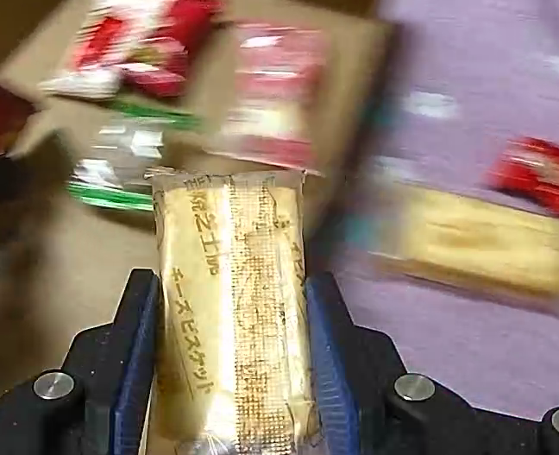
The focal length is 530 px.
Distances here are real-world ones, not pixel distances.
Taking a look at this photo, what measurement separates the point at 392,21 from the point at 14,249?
0.22 metres

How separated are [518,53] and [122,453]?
0.26 m

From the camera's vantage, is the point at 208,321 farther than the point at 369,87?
No

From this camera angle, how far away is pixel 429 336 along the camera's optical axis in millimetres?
187

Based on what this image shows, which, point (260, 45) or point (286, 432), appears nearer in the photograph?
point (286, 432)

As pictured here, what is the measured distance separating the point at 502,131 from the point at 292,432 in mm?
182

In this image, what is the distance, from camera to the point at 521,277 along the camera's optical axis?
0.18 metres

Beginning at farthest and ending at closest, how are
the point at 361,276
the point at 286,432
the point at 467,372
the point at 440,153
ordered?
the point at 440,153 → the point at 361,276 → the point at 467,372 → the point at 286,432

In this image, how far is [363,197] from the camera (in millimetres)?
217

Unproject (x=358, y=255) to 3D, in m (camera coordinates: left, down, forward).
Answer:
(-0.031, 0.011, 0.205)

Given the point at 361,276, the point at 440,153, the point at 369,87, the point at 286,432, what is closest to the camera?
the point at 286,432

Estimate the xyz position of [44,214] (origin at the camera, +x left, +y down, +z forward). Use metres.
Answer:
(0.100, -0.003, 0.212)

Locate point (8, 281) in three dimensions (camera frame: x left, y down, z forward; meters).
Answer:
(0.110, 0.025, 0.197)

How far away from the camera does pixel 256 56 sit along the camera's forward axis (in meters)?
0.24

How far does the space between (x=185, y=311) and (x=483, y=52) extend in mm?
218

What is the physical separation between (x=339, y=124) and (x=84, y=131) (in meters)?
0.12

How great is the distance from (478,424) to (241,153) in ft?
0.53

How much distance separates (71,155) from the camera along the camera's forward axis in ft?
0.74

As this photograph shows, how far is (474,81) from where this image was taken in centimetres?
24.4

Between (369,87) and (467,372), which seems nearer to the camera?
(467,372)

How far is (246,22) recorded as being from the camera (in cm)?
26.7

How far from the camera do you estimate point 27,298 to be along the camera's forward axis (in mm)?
193

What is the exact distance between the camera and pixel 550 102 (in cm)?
23.2
